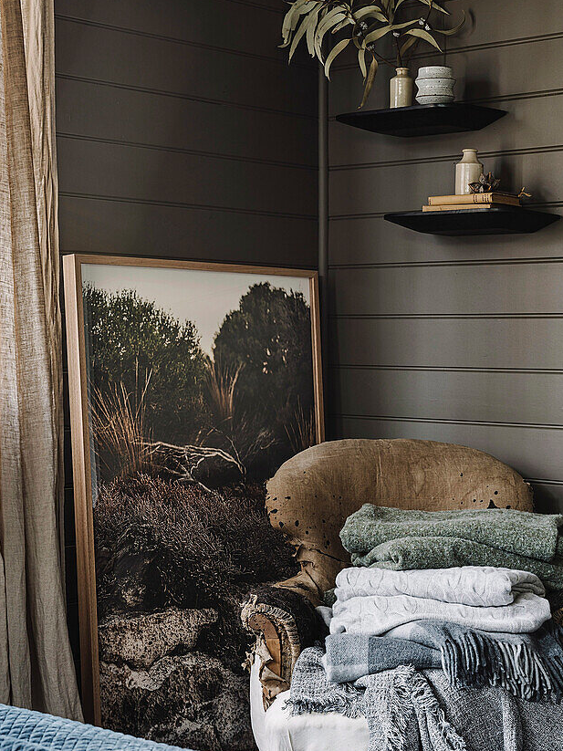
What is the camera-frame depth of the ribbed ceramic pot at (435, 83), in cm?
265.4
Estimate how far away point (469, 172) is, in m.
2.646
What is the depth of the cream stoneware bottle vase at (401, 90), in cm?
276.6
